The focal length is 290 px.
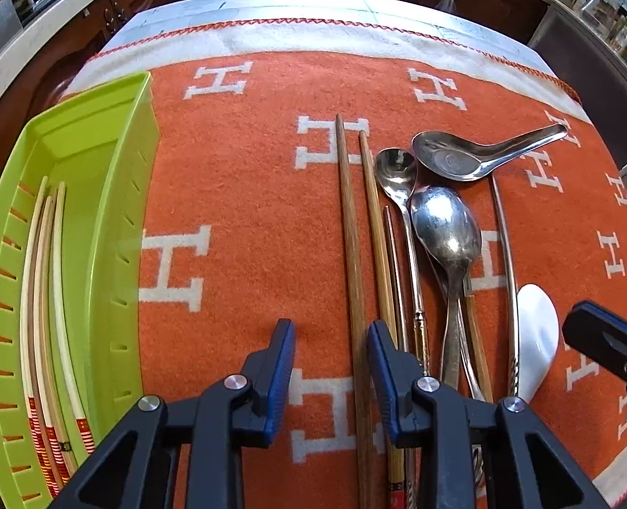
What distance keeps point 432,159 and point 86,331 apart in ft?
0.624

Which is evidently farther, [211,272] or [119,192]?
[211,272]

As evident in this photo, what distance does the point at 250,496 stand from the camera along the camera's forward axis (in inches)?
3.88

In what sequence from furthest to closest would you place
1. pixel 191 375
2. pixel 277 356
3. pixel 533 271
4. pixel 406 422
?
1. pixel 533 271
2. pixel 191 375
3. pixel 277 356
4. pixel 406 422

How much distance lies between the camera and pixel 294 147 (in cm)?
16.3

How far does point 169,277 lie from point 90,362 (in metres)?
0.064

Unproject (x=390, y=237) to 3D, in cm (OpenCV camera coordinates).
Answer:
(3.9, -0.9, 14.5)

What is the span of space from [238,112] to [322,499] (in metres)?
0.227

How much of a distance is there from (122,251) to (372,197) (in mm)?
129

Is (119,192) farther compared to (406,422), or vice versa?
(119,192)

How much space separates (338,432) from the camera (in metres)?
0.113

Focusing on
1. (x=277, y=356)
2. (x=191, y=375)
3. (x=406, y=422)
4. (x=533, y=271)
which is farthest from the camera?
(x=533, y=271)

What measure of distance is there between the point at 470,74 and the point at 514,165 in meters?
0.116

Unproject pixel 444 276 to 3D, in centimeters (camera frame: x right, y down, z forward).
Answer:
(6.5, 1.1, 13.4)

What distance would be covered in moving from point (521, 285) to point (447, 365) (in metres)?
0.075

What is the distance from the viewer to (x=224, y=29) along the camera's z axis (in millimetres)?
217

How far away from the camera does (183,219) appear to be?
14.4 cm

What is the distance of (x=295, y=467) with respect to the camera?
10.6 cm

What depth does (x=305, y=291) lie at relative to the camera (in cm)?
13.5

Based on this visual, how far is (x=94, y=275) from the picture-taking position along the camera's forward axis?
85 millimetres

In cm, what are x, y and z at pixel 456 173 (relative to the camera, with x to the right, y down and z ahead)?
(8.7, -5.0, 15.7)

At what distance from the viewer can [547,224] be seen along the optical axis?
15.9 centimetres

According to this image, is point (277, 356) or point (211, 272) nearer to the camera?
point (277, 356)
